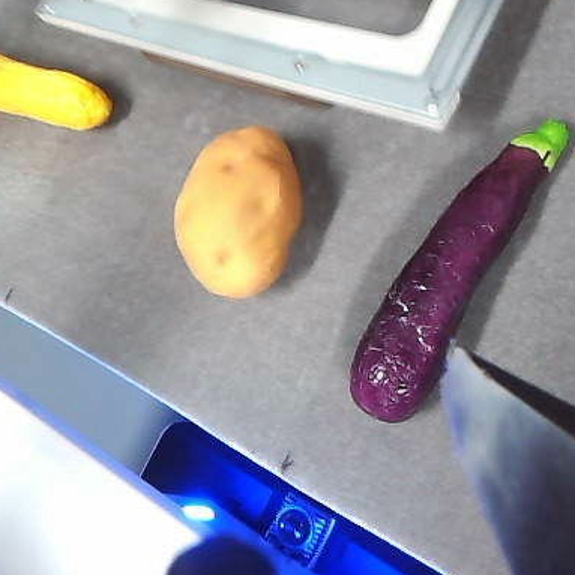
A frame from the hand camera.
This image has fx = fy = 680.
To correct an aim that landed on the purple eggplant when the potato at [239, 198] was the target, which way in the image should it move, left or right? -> left
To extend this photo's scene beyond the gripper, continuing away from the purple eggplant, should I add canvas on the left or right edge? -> left
